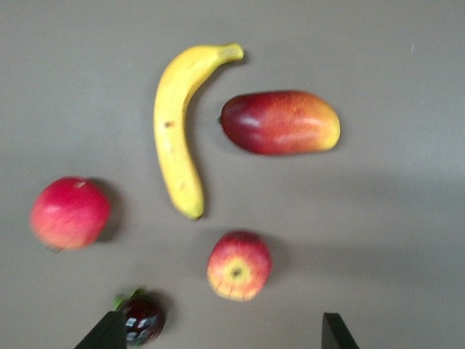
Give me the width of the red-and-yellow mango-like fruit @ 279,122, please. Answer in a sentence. I'd say 2.4 inches.
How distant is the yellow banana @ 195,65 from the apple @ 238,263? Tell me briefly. Just about 8.2 inches.
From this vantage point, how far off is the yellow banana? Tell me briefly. Estimated at 13.5 inches.
